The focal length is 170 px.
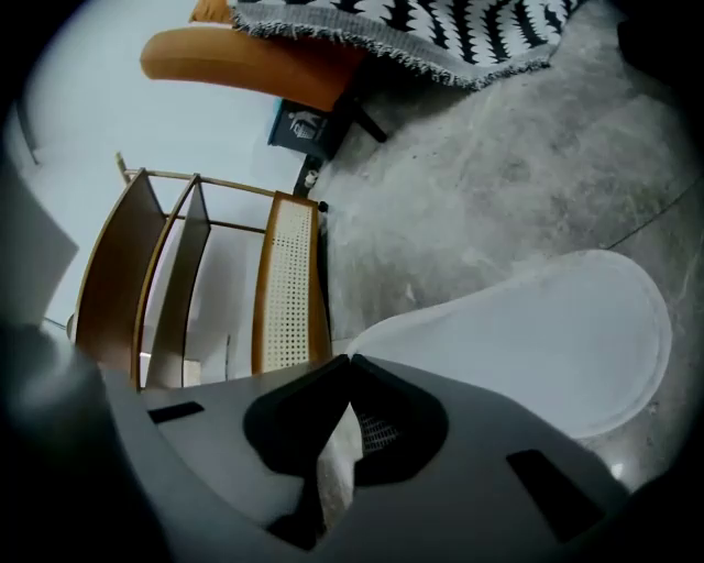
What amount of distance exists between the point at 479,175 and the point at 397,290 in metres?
0.19

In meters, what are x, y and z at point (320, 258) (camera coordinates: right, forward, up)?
(-0.112, 0.563, 0.060)

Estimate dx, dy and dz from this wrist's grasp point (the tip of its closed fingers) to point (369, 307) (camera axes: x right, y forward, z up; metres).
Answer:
(0.036, 0.192, -0.003)

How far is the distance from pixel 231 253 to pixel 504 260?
2.736 feet

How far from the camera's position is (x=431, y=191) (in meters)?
0.21

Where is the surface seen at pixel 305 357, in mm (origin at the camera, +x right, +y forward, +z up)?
(-110, 352, -187)

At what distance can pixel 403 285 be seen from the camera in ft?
0.78

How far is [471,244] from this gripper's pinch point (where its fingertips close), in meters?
0.17

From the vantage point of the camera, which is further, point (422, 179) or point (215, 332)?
point (215, 332)

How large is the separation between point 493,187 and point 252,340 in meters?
0.47

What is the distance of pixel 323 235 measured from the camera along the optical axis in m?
0.57

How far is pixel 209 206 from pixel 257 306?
0.70 metres

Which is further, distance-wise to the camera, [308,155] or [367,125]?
[308,155]

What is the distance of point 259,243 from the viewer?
2.301ft

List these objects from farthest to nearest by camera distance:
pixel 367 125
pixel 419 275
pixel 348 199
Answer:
pixel 348 199
pixel 367 125
pixel 419 275

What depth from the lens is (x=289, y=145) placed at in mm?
561

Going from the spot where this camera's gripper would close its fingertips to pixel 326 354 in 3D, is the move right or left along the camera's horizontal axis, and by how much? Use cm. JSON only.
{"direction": "left", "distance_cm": 5.9}

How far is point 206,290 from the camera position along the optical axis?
1.703 ft

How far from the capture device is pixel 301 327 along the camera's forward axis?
376mm

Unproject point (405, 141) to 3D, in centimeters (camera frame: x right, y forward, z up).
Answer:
(10.2, 26.8, 26.7)

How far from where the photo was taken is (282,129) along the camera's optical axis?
0.49 meters

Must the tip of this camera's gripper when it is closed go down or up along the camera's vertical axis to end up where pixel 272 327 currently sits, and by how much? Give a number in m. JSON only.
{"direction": "down", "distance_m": 0.060}

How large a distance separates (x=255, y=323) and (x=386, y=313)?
0.28 metres

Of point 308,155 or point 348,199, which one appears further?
point 308,155

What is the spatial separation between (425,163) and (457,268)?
0.18 meters

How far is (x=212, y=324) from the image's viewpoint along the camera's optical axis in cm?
49.1

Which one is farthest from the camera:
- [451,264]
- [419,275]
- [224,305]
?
[224,305]
